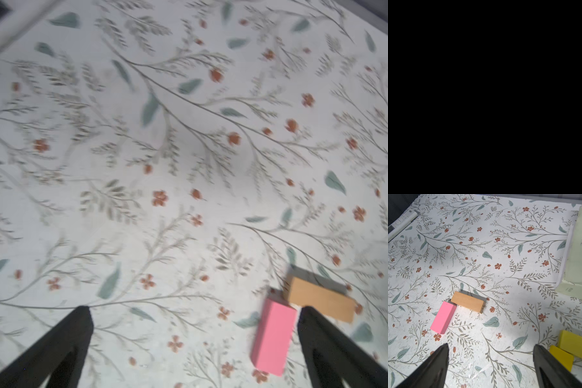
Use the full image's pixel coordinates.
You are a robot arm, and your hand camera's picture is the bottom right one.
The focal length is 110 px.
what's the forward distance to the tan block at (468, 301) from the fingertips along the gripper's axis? 13.5 cm.
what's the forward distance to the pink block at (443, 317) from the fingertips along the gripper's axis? 11.8 cm.
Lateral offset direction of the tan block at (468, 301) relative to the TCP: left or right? Left.
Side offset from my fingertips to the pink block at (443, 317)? Left 10.5 cm.
